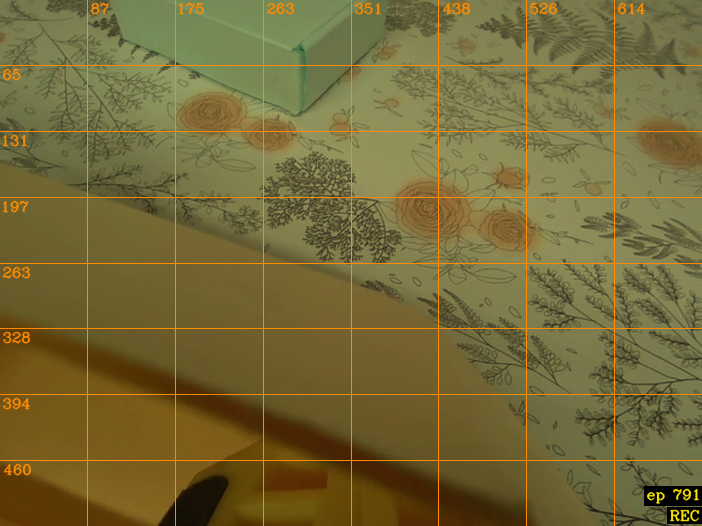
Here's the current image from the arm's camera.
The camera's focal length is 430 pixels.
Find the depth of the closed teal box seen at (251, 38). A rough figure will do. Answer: 9 inches
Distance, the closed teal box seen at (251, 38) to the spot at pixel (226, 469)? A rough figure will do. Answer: 9 inches
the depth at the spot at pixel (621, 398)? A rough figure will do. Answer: 7 inches
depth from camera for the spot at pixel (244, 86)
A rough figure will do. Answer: 11 inches
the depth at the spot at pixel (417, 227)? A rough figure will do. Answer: 9 inches
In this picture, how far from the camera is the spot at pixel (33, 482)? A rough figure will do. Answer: 6 inches
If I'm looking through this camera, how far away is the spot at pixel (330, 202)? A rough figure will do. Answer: 9 inches
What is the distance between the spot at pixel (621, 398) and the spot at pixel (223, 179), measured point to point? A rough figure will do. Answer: 9 inches
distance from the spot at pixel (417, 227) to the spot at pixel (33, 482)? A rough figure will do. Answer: 7 inches
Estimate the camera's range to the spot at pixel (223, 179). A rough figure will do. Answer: 9 inches
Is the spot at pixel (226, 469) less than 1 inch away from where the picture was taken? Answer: no
